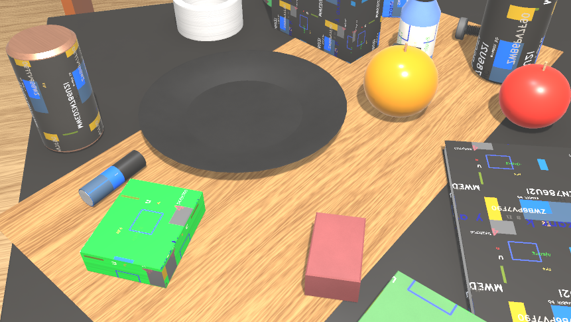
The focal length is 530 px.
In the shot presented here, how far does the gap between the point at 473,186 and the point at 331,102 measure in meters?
0.190

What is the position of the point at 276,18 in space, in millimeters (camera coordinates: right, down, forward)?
(-13, -207, 775)

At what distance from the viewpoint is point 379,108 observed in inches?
23.71

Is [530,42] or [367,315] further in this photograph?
[530,42]

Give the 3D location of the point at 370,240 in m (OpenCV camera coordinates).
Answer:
(0.078, 0.073, 0.485)

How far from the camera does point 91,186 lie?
0.513 m

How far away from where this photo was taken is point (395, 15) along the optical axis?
0.808 meters

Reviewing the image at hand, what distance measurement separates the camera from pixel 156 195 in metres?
0.493

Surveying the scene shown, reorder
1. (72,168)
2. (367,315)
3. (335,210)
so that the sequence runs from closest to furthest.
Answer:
(367,315), (335,210), (72,168)

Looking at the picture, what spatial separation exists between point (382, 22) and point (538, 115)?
306 millimetres

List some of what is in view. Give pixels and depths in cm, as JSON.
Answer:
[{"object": "plate", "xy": [242, 111], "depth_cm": 62.9}, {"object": "can", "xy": [56, 86], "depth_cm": 52.5}, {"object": "block", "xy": [335, 257], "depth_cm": 43.5}]

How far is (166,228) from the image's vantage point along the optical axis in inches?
18.24

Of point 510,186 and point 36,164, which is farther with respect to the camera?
point 36,164

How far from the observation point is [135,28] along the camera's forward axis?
0.792 m

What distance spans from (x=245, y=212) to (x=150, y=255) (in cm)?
10.7

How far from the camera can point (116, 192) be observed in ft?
1.755

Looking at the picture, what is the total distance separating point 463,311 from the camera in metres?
0.394

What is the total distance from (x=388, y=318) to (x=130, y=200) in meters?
0.251
